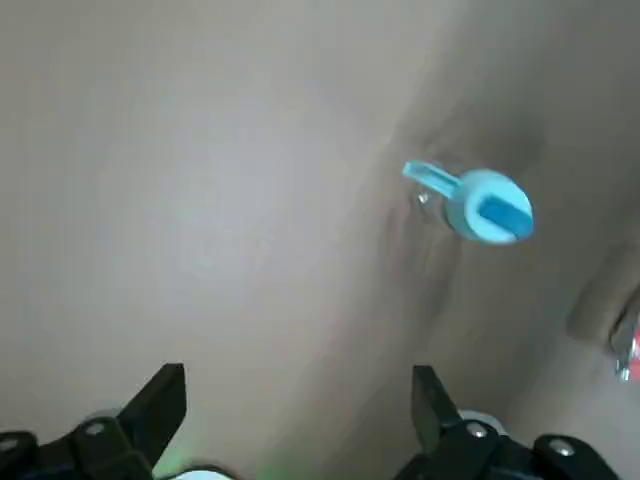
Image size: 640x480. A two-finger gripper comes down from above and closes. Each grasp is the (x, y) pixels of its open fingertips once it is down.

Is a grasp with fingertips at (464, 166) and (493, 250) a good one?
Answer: Yes

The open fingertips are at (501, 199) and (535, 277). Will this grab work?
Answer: No

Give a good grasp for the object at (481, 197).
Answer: [[450, 225], [528, 192]]

